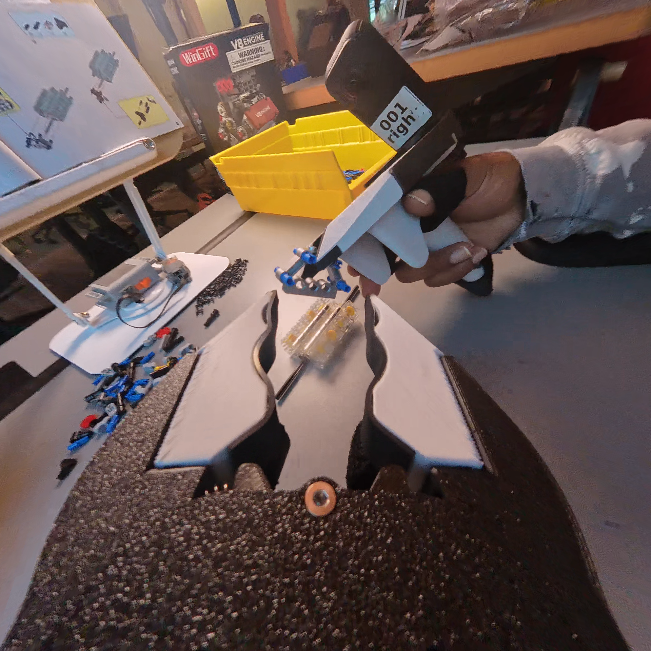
> From where this photo was taken, how far away is the spot at column 280, row 376 in millimetres?
247
> From where this photo was taken, how far away is the spot at column 163, row 290 in millimetres?
390
> From where this photo was taken, how far away is the spot at column 87, row 19 in millimetres?
289
